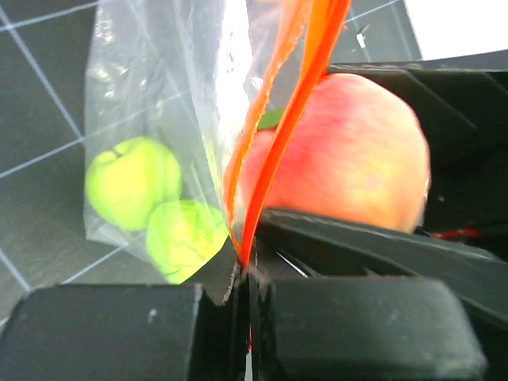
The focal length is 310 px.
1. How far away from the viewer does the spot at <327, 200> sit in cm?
9.9 cm.
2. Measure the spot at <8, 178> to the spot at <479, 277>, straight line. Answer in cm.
32.9 cm.
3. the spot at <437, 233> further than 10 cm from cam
Yes.
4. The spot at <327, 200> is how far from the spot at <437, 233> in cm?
8.0 cm.
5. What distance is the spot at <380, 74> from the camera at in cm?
13.0 cm.
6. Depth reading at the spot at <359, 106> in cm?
10.8 cm.
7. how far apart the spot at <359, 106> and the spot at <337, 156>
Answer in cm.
2.2 cm.
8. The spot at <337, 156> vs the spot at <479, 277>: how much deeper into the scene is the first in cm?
2.3 cm.
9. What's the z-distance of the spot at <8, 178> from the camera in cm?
26.5 cm.
